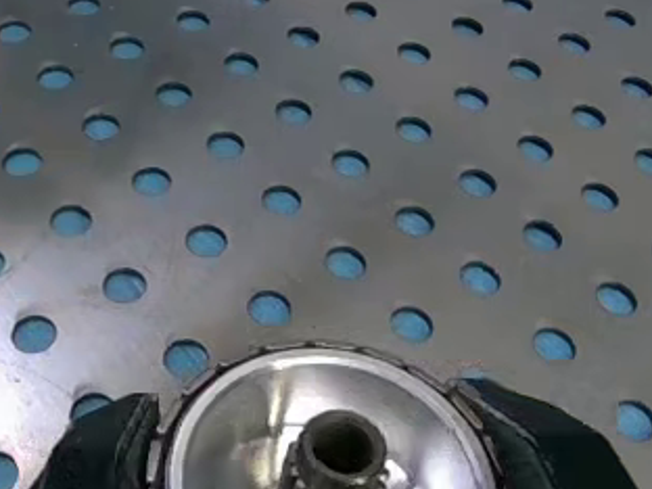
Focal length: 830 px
Depth of pixel column 324, row 86 from the viewer? Use a full sentence. Answer: The distance between the camera and pixel column 324, row 86 comes out to 170 millimetres.
Depth of pixel column 222, row 113 from the viewer? Use a full sentence. Answer: The distance between the camera and pixel column 222, row 113 comes out to 160 millimetres.
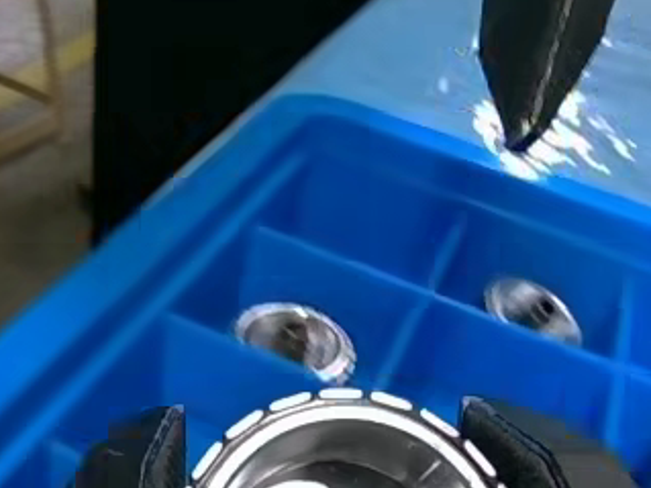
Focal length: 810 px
Depth of pixel column 11, row 384 from the viewer? Use a full sentence. Answer: The distance between the camera and pixel column 11, row 384 comes out to 141 millimetres.
Depth of pixel column 278, row 205 from the viewer? Use a full sentence. Answer: The distance between the camera and pixel column 278, row 205 comes out to 256 millimetres.
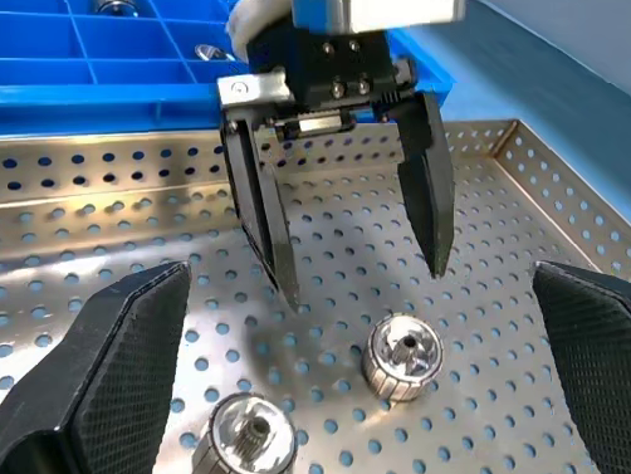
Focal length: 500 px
Depth of pixel column 166, row 160 from the viewer? Use a full sentence. Answer: The distance between the camera and pixel column 166, row 160 comes out to 261 millimetres.
Depth of pixel column 390, row 275 from the viewer? Use a full sentence. Answer: The distance between the camera and pixel column 390, row 275 comes out to 281 millimetres.
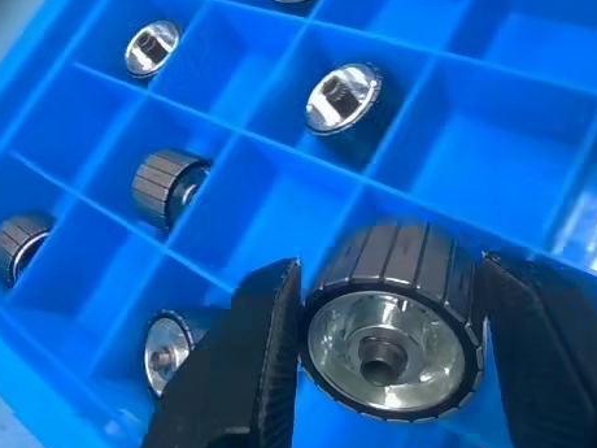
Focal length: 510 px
Depth of pixel column 457, row 94 from the viewer? Use a full sentence. Answer: The distance between the camera and pixel column 457, row 94 comes out to 173 millimetres.
Depth of pixel column 226, row 429 from the viewer? Use a full sentence. Answer: The distance between the camera and pixel column 226, row 429 comes out to 62 millimetres.
